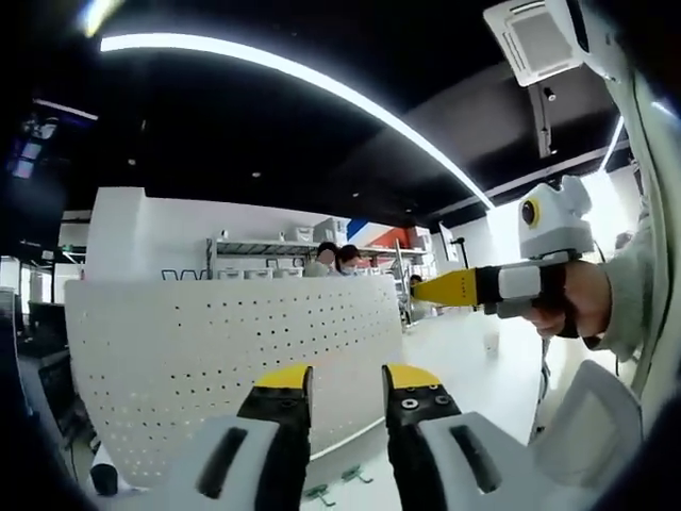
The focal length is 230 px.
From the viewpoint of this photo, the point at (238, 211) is 2826 mm away.
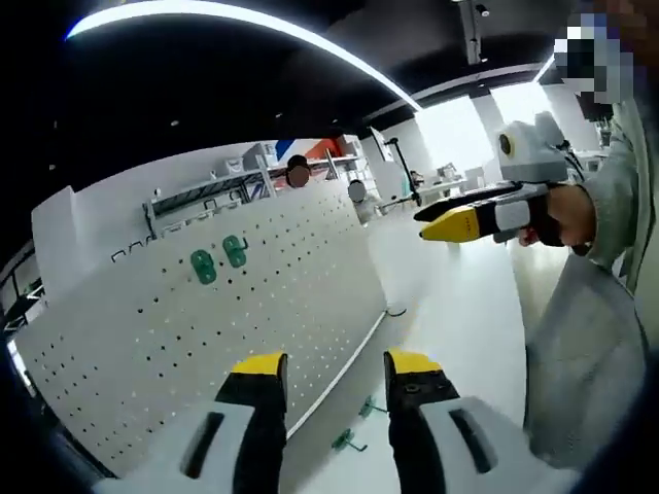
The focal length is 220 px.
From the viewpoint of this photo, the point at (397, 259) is 899 mm away.
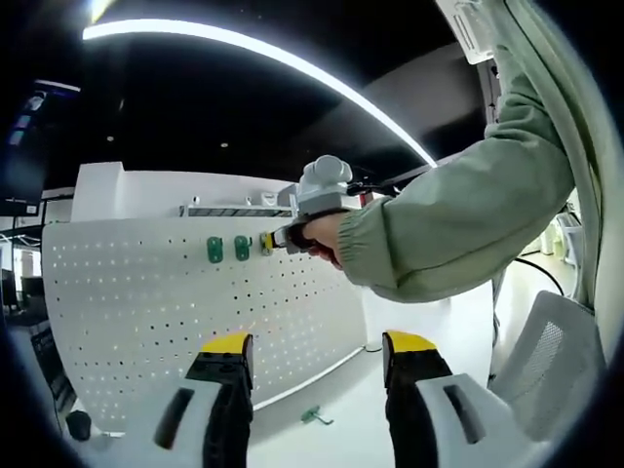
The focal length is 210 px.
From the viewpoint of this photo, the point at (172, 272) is 257 mm away.
